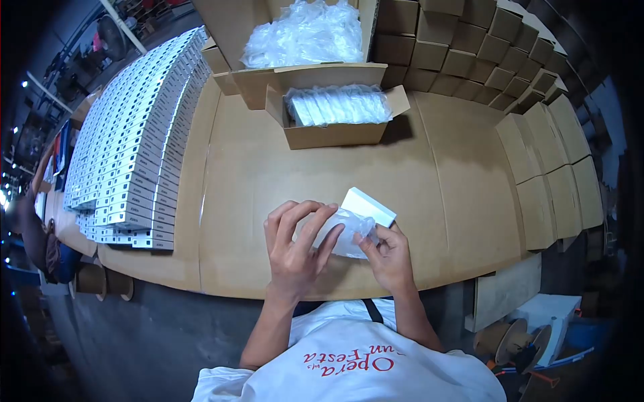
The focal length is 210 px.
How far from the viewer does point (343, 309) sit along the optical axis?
0.433 meters

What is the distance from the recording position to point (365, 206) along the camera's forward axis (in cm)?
31.4

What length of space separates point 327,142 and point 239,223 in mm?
275

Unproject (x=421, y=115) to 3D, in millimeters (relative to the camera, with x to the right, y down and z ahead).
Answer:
(294, -242, 495)

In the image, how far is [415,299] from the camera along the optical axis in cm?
28.0

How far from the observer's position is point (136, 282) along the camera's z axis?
1116 millimetres

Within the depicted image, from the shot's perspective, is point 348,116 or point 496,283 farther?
point 496,283

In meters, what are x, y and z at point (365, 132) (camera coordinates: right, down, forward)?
(0.115, -0.163, 0.461)

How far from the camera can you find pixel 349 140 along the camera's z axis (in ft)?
1.530

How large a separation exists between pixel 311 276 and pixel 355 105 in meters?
0.340

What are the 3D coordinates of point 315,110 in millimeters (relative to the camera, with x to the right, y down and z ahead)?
(-4, -186, 396)

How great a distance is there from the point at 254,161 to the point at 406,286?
0.424 metres

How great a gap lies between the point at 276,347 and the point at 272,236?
0.758 feet

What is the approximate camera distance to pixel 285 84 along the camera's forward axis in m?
0.373

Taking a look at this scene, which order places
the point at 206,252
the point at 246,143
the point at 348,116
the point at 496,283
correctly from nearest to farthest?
the point at 348,116, the point at 206,252, the point at 246,143, the point at 496,283

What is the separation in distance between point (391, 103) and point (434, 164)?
19.9 centimetres

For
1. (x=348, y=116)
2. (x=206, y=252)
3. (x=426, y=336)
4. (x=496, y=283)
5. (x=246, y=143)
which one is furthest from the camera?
(x=496, y=283)

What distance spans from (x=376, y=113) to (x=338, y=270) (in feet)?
1.089

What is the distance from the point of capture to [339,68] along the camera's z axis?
1.077 feet

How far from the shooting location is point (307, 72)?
34.0 centimetres

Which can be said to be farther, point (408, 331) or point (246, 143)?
point (246, 143)

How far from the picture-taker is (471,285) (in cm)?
102.7

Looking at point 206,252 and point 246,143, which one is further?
point 246,143
